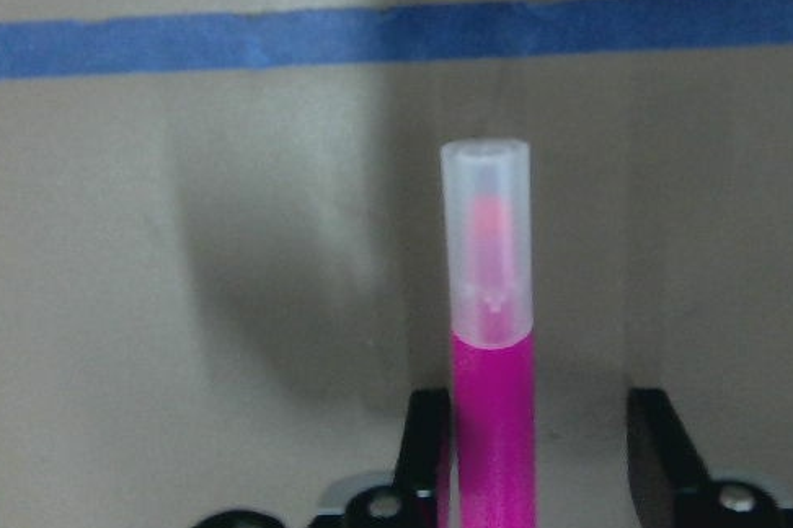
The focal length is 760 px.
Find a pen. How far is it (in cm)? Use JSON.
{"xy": [483, 170], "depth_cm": 13.5}
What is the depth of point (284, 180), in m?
0.141
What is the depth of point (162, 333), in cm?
14.7
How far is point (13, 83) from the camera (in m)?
0.134
